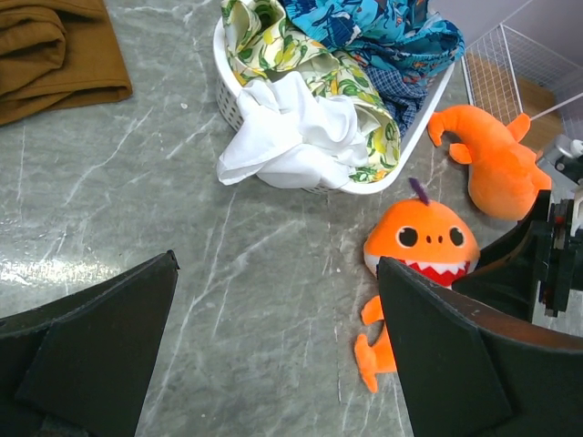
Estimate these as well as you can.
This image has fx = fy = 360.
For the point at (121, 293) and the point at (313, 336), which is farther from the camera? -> The point at (313, 336)
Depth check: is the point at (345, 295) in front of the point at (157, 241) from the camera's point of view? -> No
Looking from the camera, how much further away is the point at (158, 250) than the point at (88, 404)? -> Approx. 25.3cm
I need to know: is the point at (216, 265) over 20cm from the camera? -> Yes
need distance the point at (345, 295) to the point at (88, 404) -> Approx. 35.9cm
